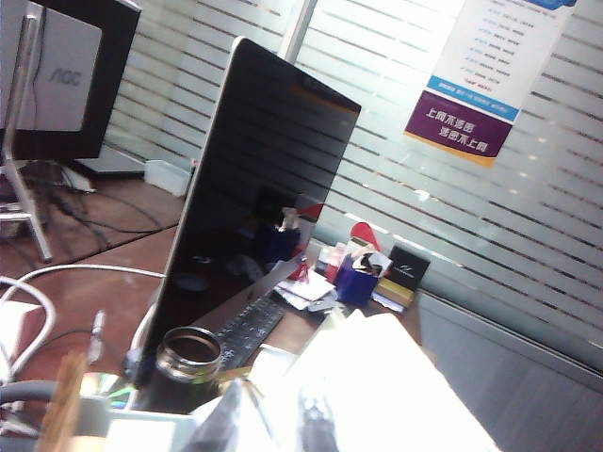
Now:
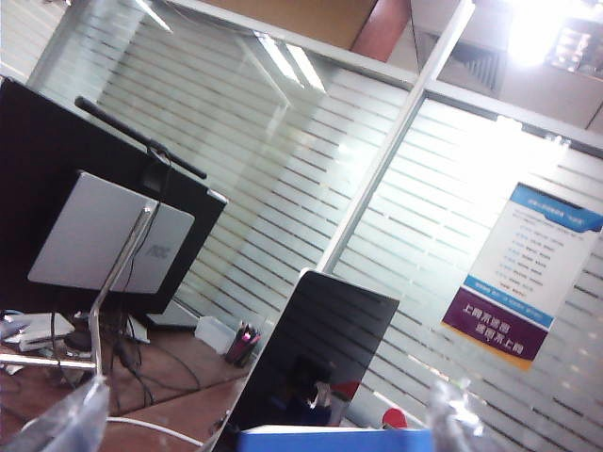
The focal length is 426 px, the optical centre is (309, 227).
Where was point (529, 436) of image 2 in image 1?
[488, 228]
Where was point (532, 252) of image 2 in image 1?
[500, 40]
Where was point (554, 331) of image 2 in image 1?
[518, 124]
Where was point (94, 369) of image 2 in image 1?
[28, 219]
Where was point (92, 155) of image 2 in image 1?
out of view
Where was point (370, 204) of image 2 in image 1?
[318, 4]
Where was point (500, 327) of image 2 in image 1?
[464, 127]
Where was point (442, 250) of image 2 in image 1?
[403, 51]
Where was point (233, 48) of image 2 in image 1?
out of view
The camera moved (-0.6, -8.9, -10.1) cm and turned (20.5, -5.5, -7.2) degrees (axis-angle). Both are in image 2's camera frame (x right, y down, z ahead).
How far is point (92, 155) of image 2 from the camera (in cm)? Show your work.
Same point in image 1: out of view, so can't triangulate
Depth: about 85.6 cm
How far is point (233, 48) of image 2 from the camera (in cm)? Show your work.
Same point in image 1: out of view, so can't triangulate
Depth: about 205.8 cm
